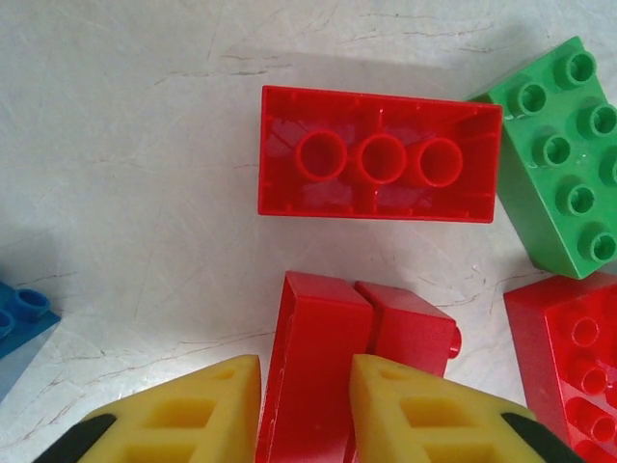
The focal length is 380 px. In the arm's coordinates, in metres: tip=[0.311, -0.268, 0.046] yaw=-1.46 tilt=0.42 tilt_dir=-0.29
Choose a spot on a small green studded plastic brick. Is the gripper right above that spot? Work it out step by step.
Small green studded plastic brick: at (557, 163)
Going straight down, the gripper lands at: (306, 376)
Gap right in the image ≈ 0.072 m
Gap up in the image ≈ 0.052 m
Image right, in the arm's axes = (cos(yaw), sin(yaw)) = (cos(-1.46), sin(-1.46)) = (0.111, -0.994)
Image up, in the arm's axes = (-sin(yaw), cos(yaw)) = (0.994, 0.111)
Move = gap right × image right + gap up × image up = 0.072 × (0.111, -0.994) + 0.052 × (0.994, 0.111) = (0.060, -0.066) m
New position = tip + move = (0.311, -0.268) + (0.060, -0.066) = (0.371, -0.334) m
Length of the move = √(0.060² + (-0.066)²) = 0.089 m
Lined up (within 0.02 m)? 0.089 ≥ 0.02, so no
